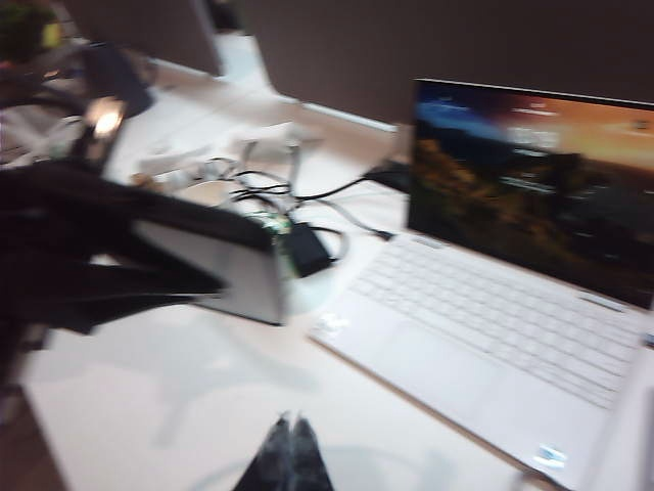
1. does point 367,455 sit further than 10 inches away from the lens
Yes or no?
Yes.
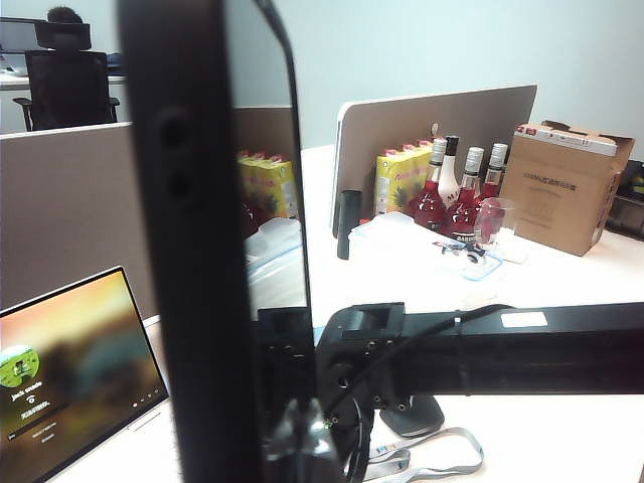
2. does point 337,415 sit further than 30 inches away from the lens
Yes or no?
No.
